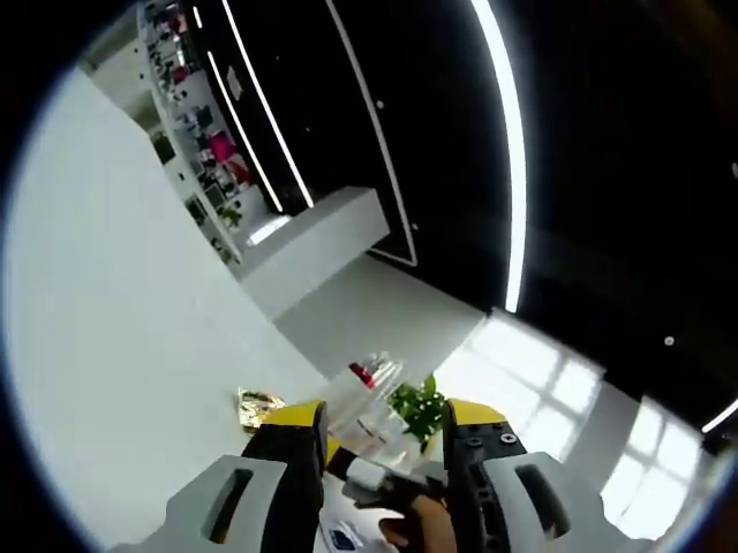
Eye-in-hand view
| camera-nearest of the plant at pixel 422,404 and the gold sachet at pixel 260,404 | the gold sachet |
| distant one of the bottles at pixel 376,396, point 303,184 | point 303,184 |
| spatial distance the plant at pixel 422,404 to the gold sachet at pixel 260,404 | 80 cm |
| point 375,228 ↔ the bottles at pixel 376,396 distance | 310 cm |
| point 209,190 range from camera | 295 cm |
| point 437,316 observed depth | 304 cm |
